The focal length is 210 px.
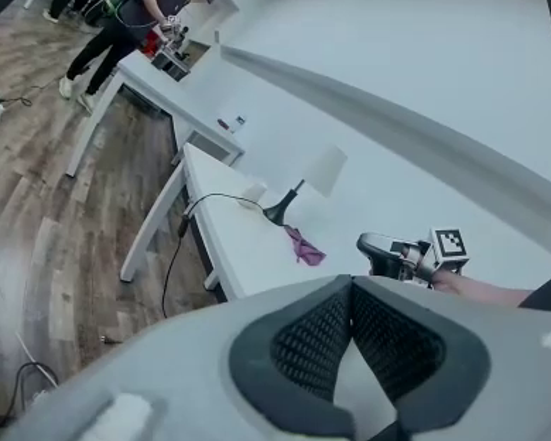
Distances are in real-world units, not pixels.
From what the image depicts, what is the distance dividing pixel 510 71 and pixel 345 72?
2.751ft

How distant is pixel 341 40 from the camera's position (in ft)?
3.447

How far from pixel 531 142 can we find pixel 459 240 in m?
0.564

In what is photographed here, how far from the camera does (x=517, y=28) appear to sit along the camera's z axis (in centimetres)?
29.7

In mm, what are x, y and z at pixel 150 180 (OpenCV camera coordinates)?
(-1087, -297, 1829)

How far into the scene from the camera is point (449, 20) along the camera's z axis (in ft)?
1.832

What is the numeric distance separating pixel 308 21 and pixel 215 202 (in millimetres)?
1918

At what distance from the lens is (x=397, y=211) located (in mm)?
775

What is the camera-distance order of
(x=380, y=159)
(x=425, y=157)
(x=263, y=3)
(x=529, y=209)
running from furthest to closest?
(x=263, y=3) → (x=380, y=159) → (x=425, y=157) → (x=529, y=209)

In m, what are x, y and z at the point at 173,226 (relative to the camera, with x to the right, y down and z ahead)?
(-0.749, 0.064, 1.622)

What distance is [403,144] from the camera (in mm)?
805

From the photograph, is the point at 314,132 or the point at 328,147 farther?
the point at 314,132

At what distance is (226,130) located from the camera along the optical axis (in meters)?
1.715

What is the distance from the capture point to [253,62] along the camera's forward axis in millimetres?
2067

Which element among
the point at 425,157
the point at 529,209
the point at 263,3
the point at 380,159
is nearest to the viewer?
the point at 529,209

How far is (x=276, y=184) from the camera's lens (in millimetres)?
1279

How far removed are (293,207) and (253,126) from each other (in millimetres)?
853

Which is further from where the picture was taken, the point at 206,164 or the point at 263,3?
the point at 263,3

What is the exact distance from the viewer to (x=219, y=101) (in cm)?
221.5

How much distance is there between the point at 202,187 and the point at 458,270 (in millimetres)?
650

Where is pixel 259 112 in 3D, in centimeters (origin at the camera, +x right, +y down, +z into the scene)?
(-17.0, -85.8, 163.3)

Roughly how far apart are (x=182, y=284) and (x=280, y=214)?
2.725 feet

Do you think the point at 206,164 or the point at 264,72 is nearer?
the point at 206,164
